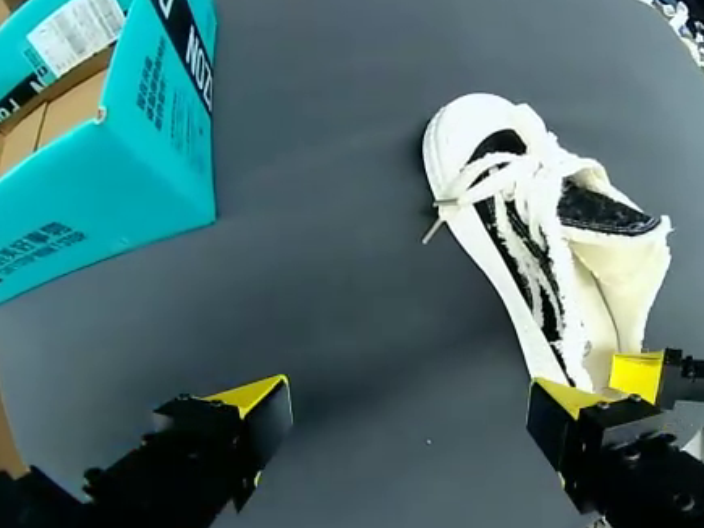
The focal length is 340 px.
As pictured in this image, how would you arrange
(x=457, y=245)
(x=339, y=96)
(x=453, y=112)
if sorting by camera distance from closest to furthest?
(x=453, y=112)
(x=457, y=245)
(x=339, y=96)

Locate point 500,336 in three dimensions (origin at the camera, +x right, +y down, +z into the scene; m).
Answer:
(0.106, 0.053, 0.226)

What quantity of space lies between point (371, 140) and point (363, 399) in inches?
7.40

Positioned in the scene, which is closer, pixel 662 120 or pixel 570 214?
pixel 570 214

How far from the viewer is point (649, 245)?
0.130 metres

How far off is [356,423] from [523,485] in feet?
0.480

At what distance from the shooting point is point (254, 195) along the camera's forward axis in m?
0.241

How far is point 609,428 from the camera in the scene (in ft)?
0.180

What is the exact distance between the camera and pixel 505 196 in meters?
0.179

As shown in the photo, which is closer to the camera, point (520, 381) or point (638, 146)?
point (520, 381)

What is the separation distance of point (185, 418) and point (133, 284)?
20.2cm

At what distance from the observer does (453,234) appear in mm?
237

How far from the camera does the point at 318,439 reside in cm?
21.3

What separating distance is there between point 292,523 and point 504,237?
25.3 cm

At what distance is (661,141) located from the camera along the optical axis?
0.266 meters

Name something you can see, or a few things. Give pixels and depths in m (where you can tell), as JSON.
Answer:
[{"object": "shoebox", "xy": [70, 151]}, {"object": "shoe", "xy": [547, 232], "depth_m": 0.148}]

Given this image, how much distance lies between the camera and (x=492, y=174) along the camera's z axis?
17.7 centimetres

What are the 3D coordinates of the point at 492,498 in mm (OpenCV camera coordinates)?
(101, 184, 204)
